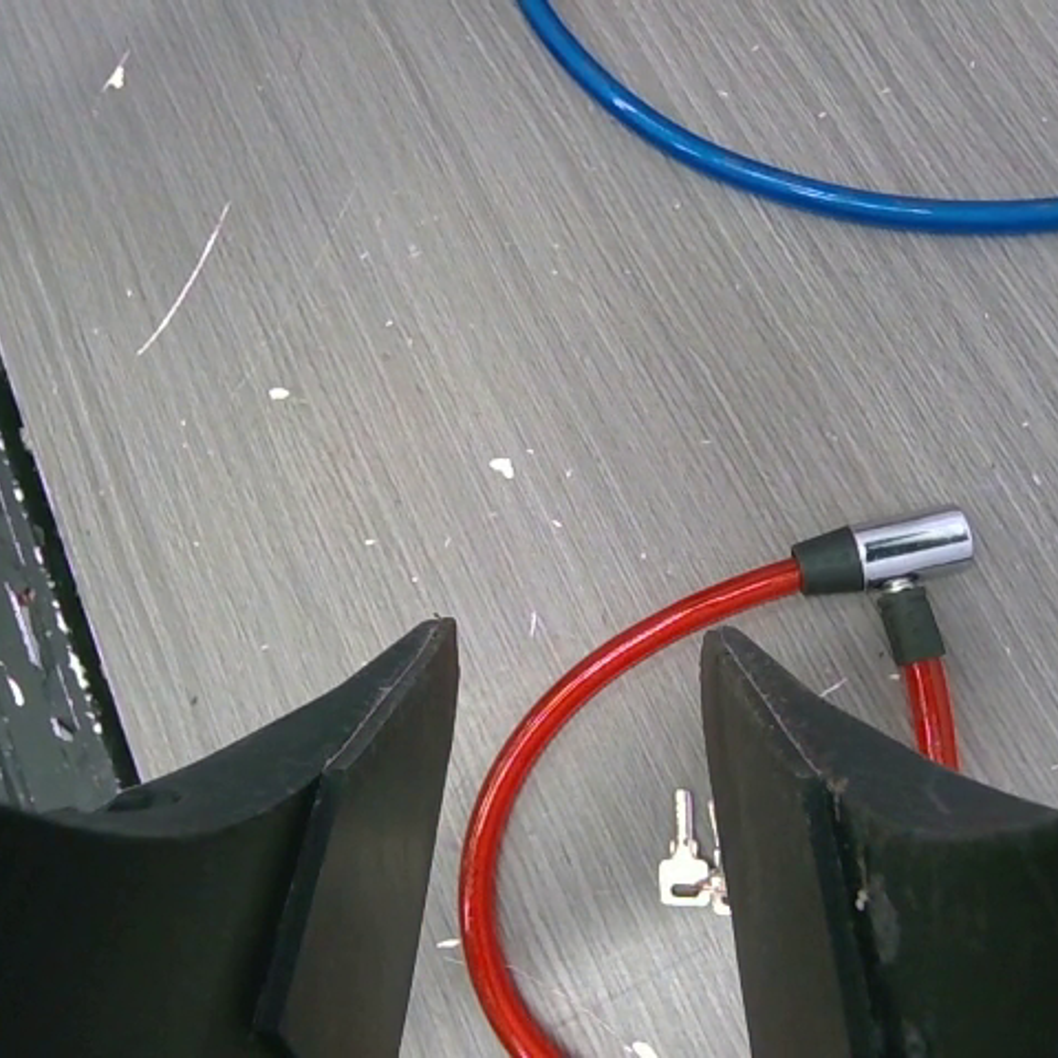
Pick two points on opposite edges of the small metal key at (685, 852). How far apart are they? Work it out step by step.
Physical span ≈ 4.0 cm
Opposite edges: (685, 790), (685, 904)
Apparent span = 904 − 790 = 114 px
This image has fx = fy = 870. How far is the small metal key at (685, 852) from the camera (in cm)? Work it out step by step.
Depth = focal length × physical span / apparent span = 870 × 4.0 / 114 = 30.5 cm
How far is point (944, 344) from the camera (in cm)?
33.4
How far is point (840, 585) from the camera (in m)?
0.306
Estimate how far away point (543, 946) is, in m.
0.320
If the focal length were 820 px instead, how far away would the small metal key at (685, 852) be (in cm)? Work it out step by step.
Depth = focal length × physical span / apparent span = 820 × 4.0 / 114 = 28.8 cm
